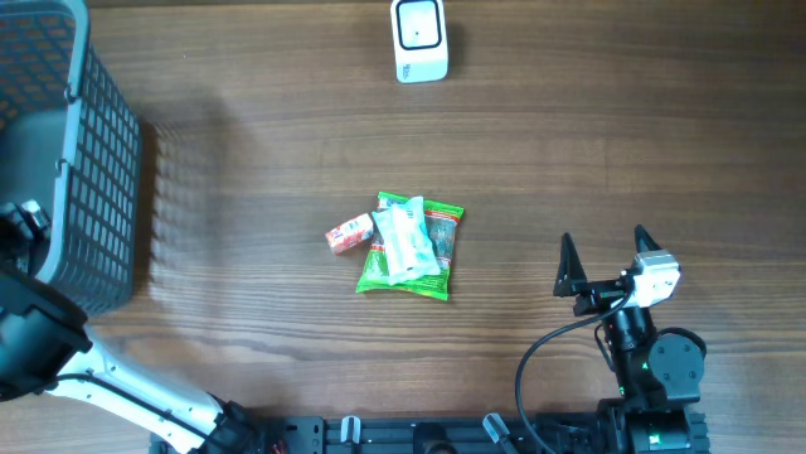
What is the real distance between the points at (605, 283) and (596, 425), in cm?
17.9
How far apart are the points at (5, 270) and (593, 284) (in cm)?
60.3
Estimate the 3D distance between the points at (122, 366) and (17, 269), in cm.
13.8
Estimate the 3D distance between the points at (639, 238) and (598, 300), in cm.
12.6
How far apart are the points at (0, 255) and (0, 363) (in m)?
0.35
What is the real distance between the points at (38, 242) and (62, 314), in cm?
35.1
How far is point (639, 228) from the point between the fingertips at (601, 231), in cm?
4.9
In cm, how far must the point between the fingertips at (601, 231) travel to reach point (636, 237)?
5.0
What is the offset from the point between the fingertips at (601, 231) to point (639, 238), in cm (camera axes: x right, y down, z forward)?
5.0, 1.0, 0.2
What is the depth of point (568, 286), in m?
0.69
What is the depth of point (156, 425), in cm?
62.7
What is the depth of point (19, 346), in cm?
51.6
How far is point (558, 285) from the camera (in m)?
0.73
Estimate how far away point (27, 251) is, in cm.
81.3
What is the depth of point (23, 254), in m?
0.81
